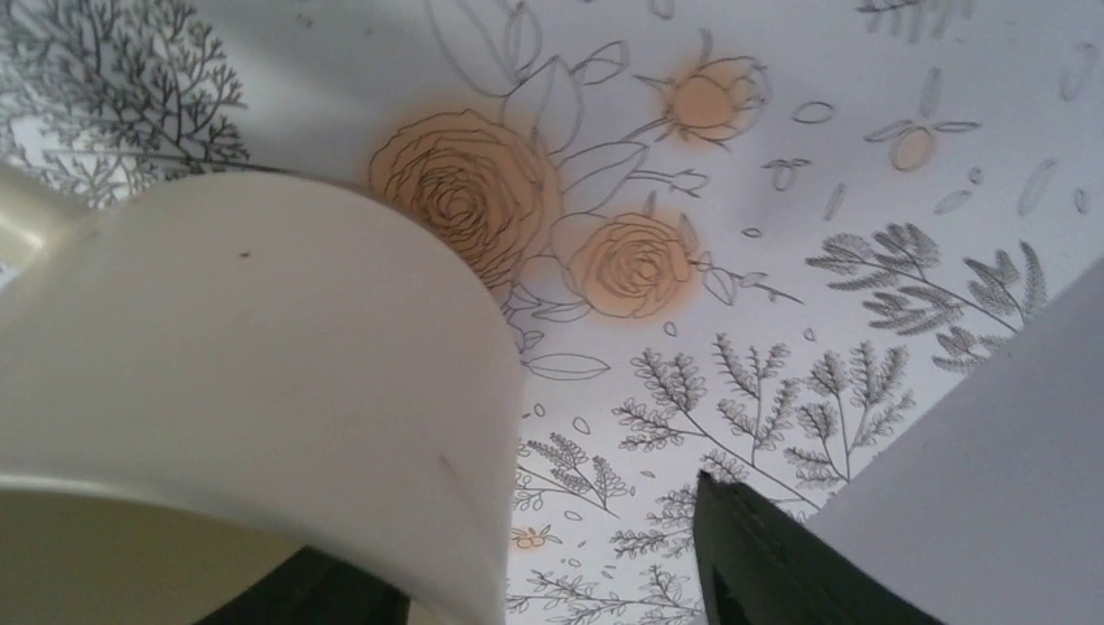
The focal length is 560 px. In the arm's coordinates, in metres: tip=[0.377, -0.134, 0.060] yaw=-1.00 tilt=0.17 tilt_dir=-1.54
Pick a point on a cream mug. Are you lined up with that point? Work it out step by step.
Cream mug: at (262, 371)
Where the gripper would land: (537, 351)
Gap right in the image ≈ -0.034 m
Gap up in the image ≈ 0.041 m (measured in the arm's xy plane; from this camera angle, the point appears below the landing spot)
Image right, in the arm's axes = (cos(yaw), sin(yaw)) = (cos(-1.00), sin(-1.00)) = (0.540, -0.841)
Image up, in the arm's axes = (-sin(yaw), cos(yaw)) = (0.841, 0.540)
Move = gap right · image right + gap up · image up = -0.034 · (0.540, -0.841) + 0.041 · (0.841, 0.540) = (0.016, 0.051) m
Goal = tip + move = (0.377, -0.134) + (0.016, 0.051) = (0.393, -0.083) m
Distance to move = √(0.016² + 0.051²) = 0.053 m
Lined up (within 0.02 m)? 0.053 ≥ 0.02, so no
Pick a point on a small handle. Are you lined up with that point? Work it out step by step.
Small handle: at (39, 214)
Where the gripper would land: (537, 351)
Gap right in the image ≈ -0.094 m
Gap up in the image ≈ 0.044 m
Image right, in the arm's axes = (cos(yaw), sin(yaw)) = (cos(-1.00), sin(-1.00)) = (0.540, -0.841)
Image up, in the arm's axes = (-sin(yaw), cos(yaw)) = (0.841, 0.540)
Move = gap right · image right + gap up · image up = -0.094 · (0.540, -0.841) + 0.044 · (0.841, 0.540) = (-0.014, 0.103) m
Goal = tip + move = (0.377, -0.134) + (-0.014, 0.103) = (0.363, -0.031) m
Distance to move = √((-0.014)² + 0.103²) = 0.104 m
Lined up (within 0.02 m)? 0.104 ≥ 0.02, so no
